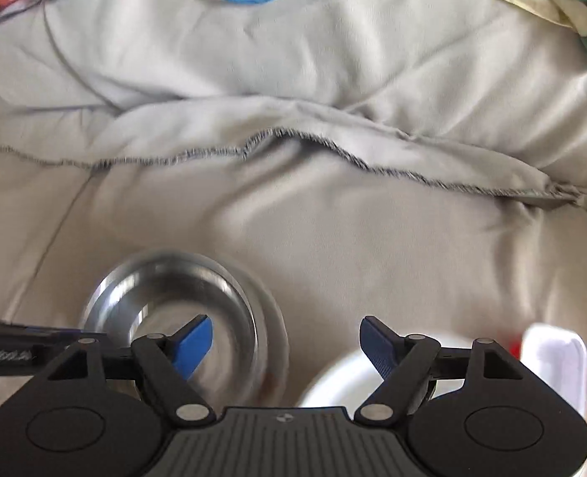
**Question:** Less than 11 in from the camera: is that where the surface at (156,132) is? Write 1 for yes and 0 for no.
**Answer:** 0

**Question:** Camera-to-surface at (425,414) range (inches)?
**Answer:** 2.1

**Question:** Tell me if the surface at (207,164) is farther away than the surface at (391,294). Write 1 for yes and 0 for no.
**Answer:** 1

